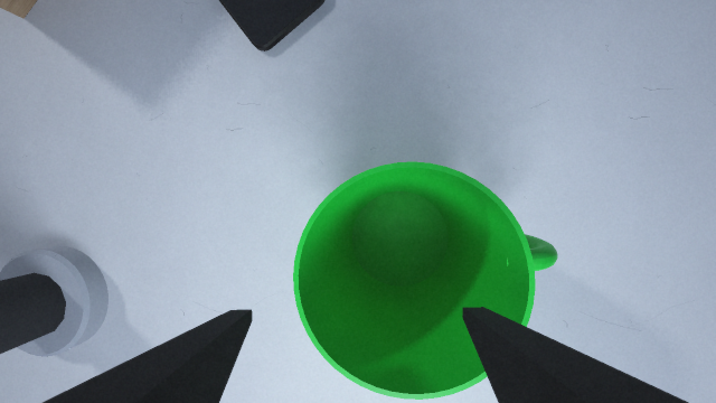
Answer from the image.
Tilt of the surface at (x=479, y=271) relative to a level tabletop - 86 degrees
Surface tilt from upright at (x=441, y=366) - 2 degrees
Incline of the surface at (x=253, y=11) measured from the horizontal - 0 degrees
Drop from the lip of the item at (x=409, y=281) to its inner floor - 11.8 centimetres
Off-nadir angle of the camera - 6 degrees
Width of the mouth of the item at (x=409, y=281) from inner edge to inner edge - 9.2 centimetres
